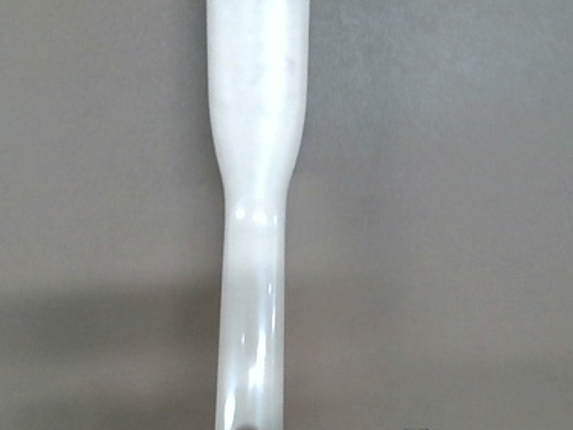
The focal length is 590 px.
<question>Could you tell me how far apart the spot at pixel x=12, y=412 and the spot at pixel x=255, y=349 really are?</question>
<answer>0.133m.</answer>
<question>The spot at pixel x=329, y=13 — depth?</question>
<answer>0.256m.</answer>
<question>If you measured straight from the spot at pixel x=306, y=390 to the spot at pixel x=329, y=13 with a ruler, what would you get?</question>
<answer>0.168m.</answer>
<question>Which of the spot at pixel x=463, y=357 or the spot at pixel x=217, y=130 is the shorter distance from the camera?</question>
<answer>The spot at pixel x=217, y=130.</answer>
